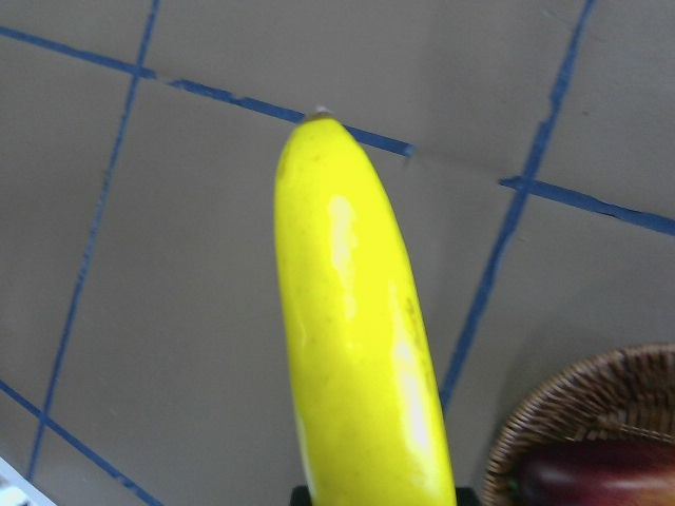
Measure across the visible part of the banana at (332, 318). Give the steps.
Actual size ≈ 3.4 cm
Opposite edges: (285, 326), (417, 304)
Size in pixels = sqrt((417 - 285)^2 + (326 - 304)^2) = 134 px
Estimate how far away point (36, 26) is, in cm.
58.9
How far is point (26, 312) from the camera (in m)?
0.59
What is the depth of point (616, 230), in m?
0.33
